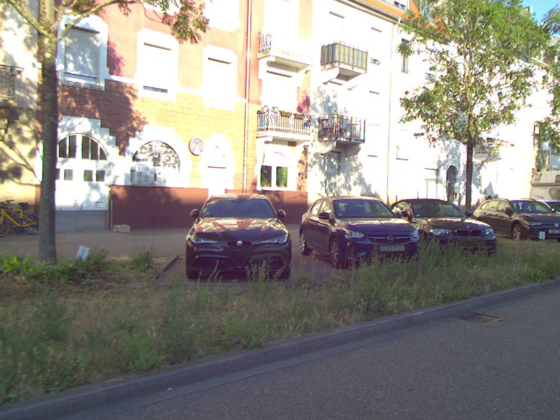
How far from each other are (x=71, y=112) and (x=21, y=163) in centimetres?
227

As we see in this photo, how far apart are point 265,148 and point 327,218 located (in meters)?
11.2

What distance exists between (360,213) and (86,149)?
42.5 feet

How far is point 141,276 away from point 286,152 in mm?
15131

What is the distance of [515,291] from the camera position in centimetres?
819

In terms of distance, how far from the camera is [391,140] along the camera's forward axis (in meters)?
27.3

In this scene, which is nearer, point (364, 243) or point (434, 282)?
point (434, 282)

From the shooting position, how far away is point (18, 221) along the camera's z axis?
48.8 feet

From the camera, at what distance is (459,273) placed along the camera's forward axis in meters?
7.97

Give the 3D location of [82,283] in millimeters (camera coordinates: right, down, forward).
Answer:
(-2738, 979, 6831)

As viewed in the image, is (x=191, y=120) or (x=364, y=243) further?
(x=191, y=120)

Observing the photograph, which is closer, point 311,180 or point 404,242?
point 404,242

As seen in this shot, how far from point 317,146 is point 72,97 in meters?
11.5

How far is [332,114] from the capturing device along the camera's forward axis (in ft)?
80.5

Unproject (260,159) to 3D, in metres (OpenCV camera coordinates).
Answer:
(-0.85, -2.11, 21.35)

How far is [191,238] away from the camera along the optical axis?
824cm

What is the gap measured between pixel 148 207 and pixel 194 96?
4581 millimetres

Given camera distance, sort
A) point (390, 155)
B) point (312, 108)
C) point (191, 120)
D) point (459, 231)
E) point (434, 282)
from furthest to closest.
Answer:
point (390, 155)
point (312, 108)
point (191, 120)
point (459, 231)
point (434, 282)

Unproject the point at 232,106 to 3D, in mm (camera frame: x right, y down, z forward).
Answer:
(-1963, -4114, 20292)

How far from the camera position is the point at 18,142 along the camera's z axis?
15.2m

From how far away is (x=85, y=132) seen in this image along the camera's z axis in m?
16.6

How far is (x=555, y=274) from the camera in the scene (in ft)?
31.3

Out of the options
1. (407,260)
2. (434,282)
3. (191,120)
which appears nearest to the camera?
(434,282)
